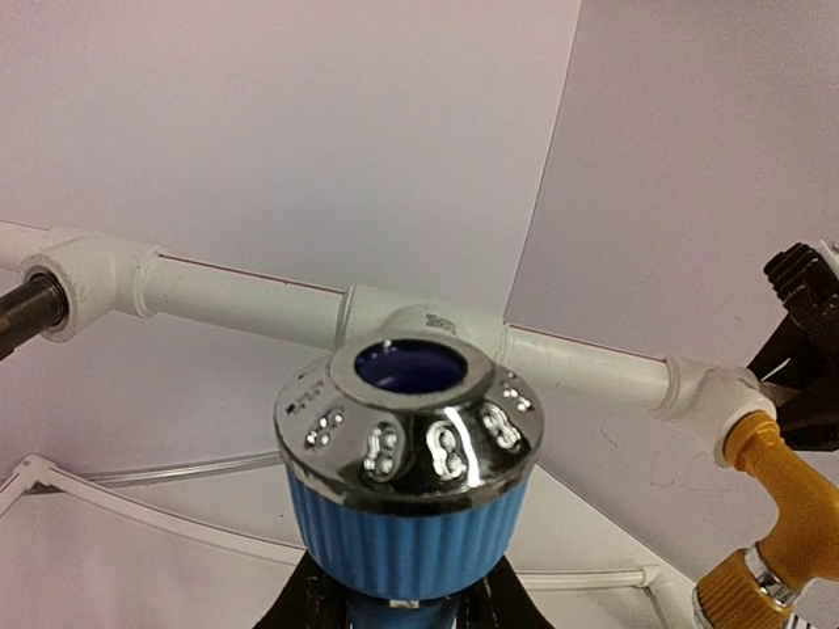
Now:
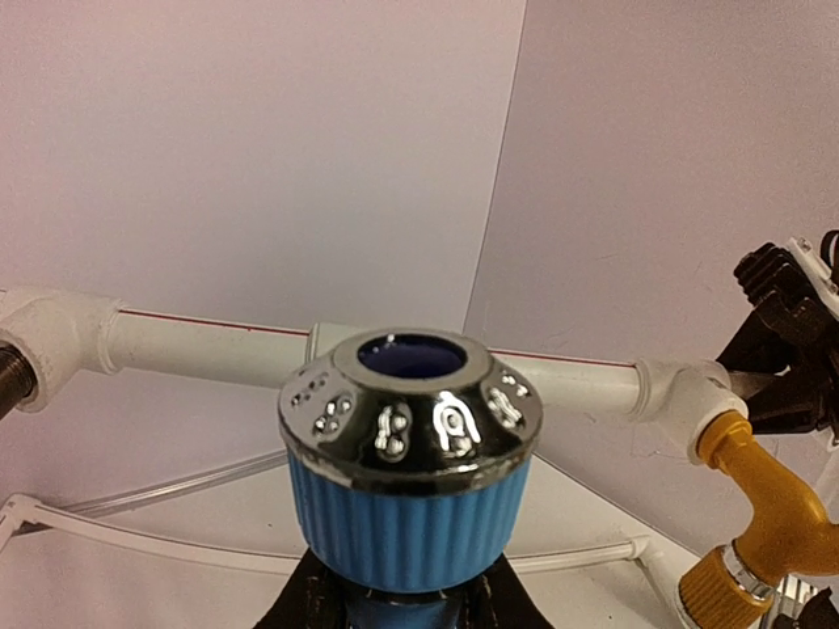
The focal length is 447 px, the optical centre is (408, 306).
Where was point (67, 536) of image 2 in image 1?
[77, 502]
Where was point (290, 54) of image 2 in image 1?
[348, 57]
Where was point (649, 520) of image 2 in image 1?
[661, 550]
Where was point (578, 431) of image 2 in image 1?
[599, 455]
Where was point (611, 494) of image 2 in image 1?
[626, 521]
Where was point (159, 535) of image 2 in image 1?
[171, 512]
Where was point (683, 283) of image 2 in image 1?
[715, 313]
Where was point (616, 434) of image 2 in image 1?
[637, 460]
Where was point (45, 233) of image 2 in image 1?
[95, 203]
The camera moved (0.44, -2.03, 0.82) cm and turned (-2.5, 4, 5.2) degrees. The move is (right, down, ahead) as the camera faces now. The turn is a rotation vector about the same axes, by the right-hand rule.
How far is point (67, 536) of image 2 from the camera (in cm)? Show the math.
Match in image 1: (77, 502)
Lens distortion: too large to triangulate
Depth: about 39.9 cm
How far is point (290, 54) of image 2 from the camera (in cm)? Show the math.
Match in image 1: (348, 57)
Lens distortion: too large to triangulate
Depth: about 47.9 cm
